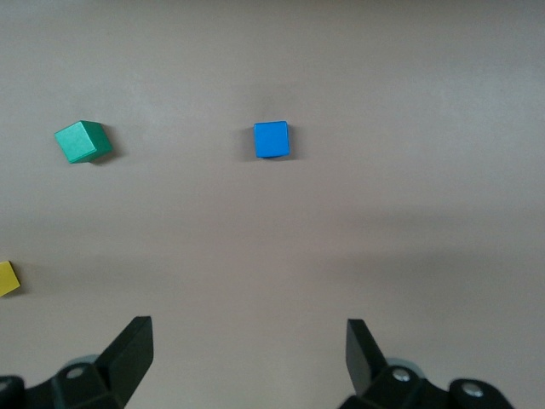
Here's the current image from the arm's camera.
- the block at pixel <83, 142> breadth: 2.6 inches
